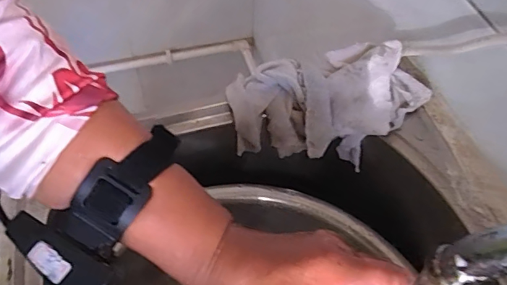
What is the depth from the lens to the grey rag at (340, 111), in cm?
47.5
